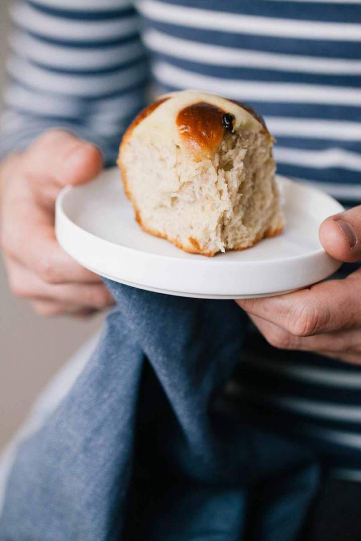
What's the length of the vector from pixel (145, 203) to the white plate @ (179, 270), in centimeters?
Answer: roughly 9.7 cm
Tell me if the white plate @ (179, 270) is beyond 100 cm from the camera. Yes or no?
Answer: no
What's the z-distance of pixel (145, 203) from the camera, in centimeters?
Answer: roughly 54.6 cm
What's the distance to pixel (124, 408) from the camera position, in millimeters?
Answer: roughly 544 mm
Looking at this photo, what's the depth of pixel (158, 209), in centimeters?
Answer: roughly 54.0 cm
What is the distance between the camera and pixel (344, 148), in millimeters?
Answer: roughly 653 mm
